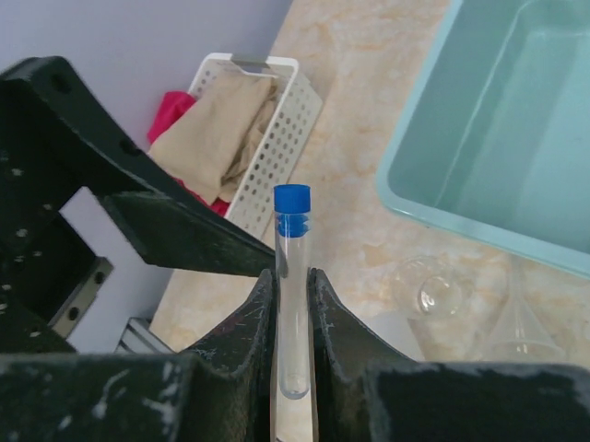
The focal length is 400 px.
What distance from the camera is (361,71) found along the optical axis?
0.554 m

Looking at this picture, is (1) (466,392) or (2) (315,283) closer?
(1) (466,392)

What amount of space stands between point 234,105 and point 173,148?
0.100m

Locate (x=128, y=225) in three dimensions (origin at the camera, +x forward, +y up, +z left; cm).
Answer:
(17.9, -0.2, 7.4)

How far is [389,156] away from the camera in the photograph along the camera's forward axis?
323 millimetres

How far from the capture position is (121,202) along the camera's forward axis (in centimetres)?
16.8

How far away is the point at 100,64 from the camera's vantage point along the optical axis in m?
0.547

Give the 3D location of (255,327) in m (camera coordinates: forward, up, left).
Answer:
(0.091, -0.024, 0.009)

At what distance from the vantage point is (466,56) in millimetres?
355

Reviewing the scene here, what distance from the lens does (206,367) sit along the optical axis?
0.115 ft

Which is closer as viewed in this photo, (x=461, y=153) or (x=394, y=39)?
(x=461, y=153)

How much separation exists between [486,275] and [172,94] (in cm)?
50.3

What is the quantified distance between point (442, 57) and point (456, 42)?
0.025 meters

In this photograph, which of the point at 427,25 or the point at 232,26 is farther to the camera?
the point at 232,26

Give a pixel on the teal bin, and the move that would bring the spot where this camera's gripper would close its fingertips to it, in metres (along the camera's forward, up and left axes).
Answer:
(561, 157), offset (0.227, 0.084, -0.259)

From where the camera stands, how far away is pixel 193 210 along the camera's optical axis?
162mm

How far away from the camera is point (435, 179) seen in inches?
15.01

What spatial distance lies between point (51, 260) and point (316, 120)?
449 millimetres

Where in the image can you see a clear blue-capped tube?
(291, 241)
